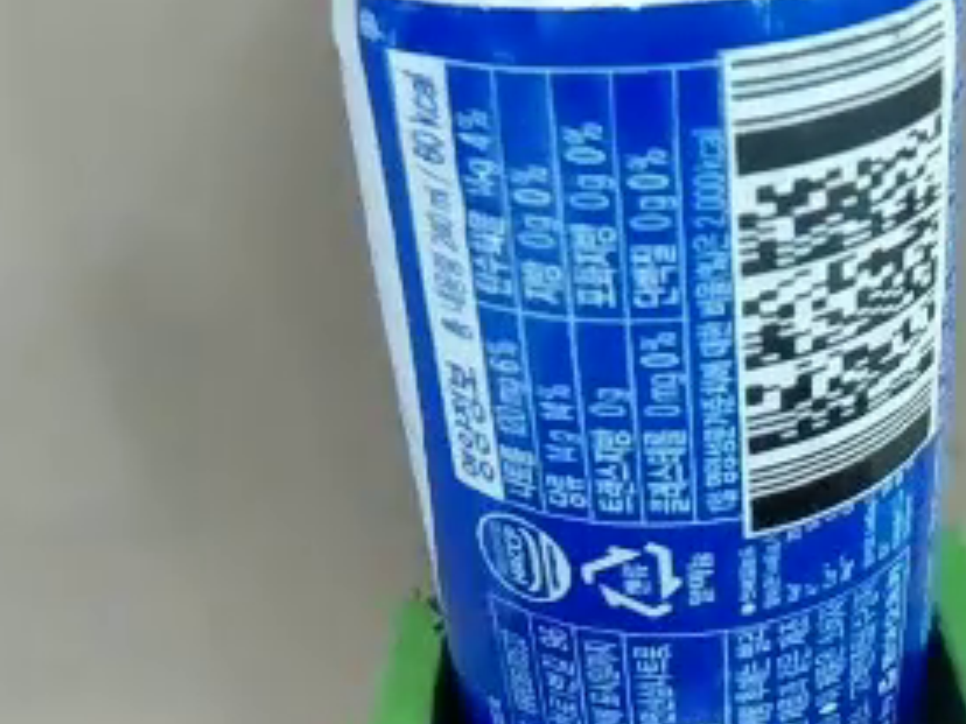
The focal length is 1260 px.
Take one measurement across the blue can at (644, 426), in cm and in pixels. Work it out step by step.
Actual span ≈ 4.9 cm
Opposite edges: (407, 426), (950, 426)
Span in the image = 950 − 407 = 543 px
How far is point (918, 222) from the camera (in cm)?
9.8
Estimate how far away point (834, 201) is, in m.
0.09
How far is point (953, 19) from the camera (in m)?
0.10
